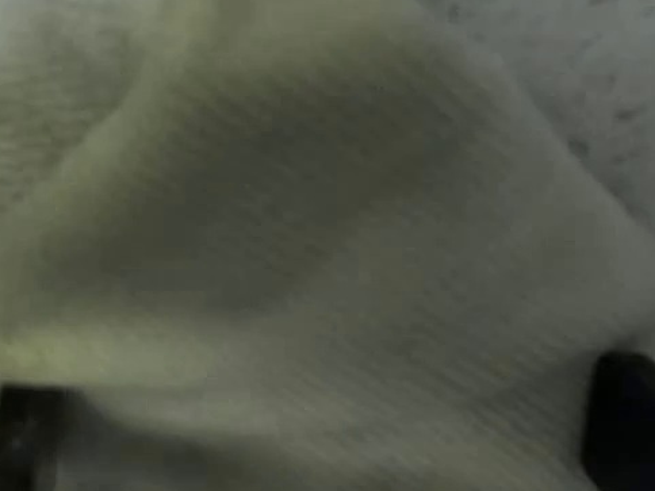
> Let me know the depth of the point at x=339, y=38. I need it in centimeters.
Maybe 12.5 cm.
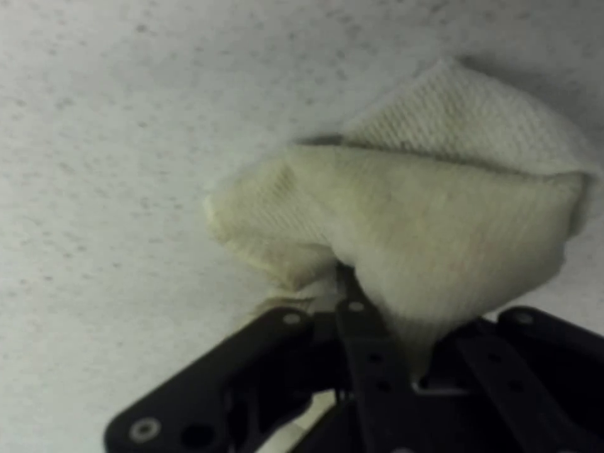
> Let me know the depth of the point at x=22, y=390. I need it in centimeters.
Maybe 20.9 cm.
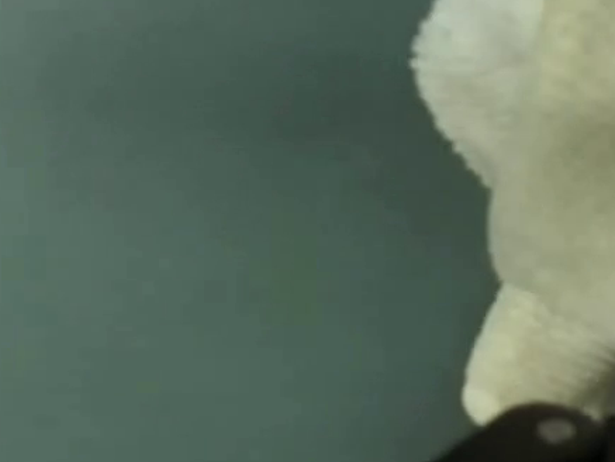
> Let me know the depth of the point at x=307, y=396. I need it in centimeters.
Maybe 19.6 cm.
